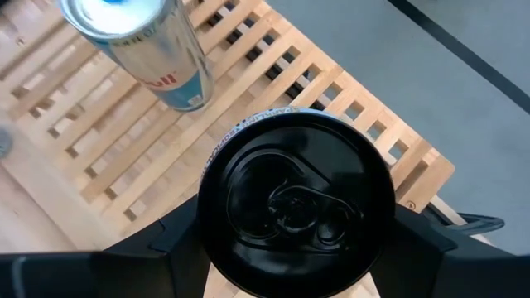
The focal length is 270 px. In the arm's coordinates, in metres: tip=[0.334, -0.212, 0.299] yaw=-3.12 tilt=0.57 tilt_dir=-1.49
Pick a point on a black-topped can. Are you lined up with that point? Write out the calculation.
Black-topped can: pixel (295, 199)
Spot straight below the gripper: (288, 196)
Error right in the image ≈ 0.001 m
Error up in the image ≈ -0.002 m
Image right, in the arm's axes = (cos(yaw), sin(yaw)) = (cos(-3.12), sin(-3.12)) = (-1.000, -0.022)
Image up, in the arm's axes = (-sin(yaw), cos(yaw)) = (0.022, -1.000)
Move = error right × image right + error up × image up = 0.001 × (-1.000, -0.022) + (-0.002) × (0.022, -1.000) = (-0.001, 0.002) m
New position = tip + move = (0.334, -0.212) + (-0.001, 0.002) = (0.333, -0.210) m
Distance to move = √((-0.001)² + 0.002²) = 0.002 m
Lined up (within 0.02 m)? 0.002 < 0.02, so yes
